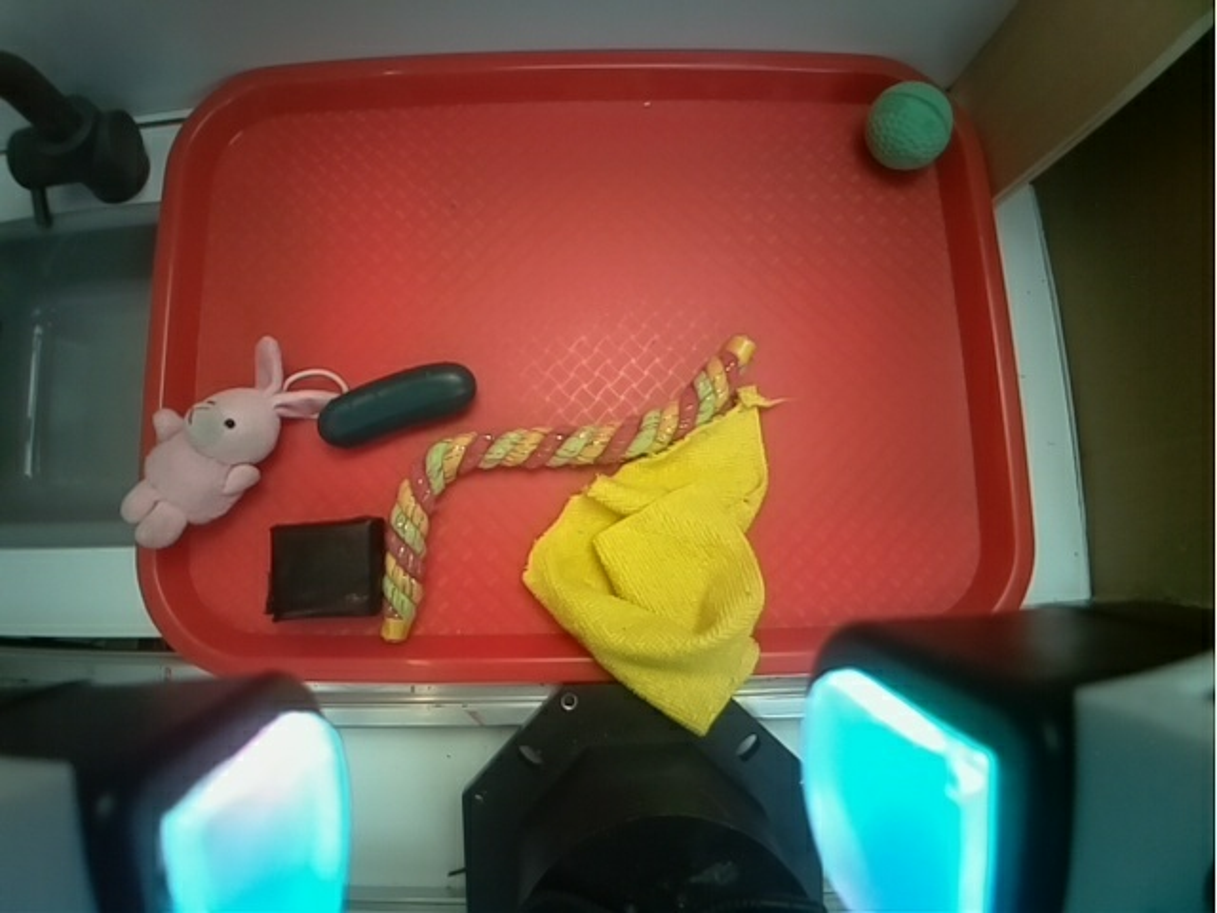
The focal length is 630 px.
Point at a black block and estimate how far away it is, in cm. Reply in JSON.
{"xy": [326, 567], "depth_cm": 26.1}
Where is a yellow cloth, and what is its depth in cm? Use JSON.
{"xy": [656, 571], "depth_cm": 25.9}
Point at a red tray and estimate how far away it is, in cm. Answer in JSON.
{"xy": [571, 174], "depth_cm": 29.8}
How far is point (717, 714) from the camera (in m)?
0.26
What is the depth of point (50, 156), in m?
0.27
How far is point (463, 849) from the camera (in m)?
0.27
